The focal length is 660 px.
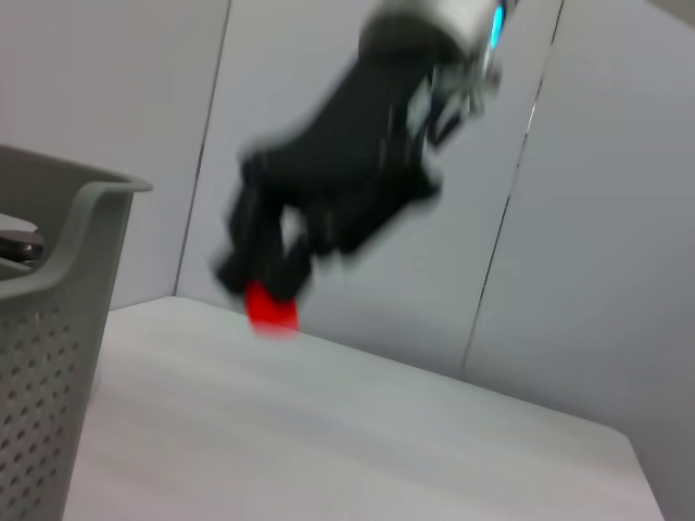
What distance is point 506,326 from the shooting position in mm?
807

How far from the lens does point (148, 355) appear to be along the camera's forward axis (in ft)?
2.080

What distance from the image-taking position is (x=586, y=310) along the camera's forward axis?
787 mm

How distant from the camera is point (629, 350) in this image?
78.3 centimetres

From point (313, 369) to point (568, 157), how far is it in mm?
382

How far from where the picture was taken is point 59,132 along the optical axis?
60.2 centimetres

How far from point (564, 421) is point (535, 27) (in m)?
0.446

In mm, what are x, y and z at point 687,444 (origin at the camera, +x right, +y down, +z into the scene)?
(407, 211, 783)

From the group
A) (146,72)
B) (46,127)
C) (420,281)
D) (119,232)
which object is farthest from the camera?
(420,281)

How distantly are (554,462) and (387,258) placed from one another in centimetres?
31.8

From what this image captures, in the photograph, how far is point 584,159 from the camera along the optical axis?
769 mm

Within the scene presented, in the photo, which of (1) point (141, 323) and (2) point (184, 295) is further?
(2) point (184, 295)

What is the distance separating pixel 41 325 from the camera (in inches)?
10.30

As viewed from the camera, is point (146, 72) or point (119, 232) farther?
point (146, 72)

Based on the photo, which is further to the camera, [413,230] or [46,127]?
[413,230]

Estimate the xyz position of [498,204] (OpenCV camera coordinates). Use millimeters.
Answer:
(189, -72, 793)

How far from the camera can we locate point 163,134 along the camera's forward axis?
762mm

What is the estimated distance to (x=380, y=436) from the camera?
57.1cm

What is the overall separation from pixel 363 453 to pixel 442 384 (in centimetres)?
25.0

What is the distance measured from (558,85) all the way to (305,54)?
30.1cm

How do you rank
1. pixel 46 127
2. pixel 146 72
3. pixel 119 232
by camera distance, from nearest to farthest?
pixel 119 232
pixel 46 127
pixel 146 72

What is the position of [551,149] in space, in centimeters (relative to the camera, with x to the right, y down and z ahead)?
(24.5, -13.5, 77.5)

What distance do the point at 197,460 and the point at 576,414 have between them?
20.33 inches
